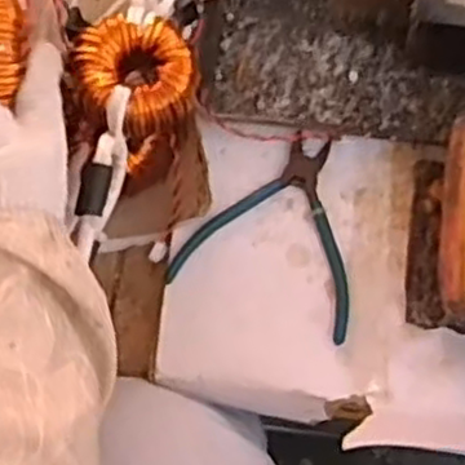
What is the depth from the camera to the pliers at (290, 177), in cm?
61.8
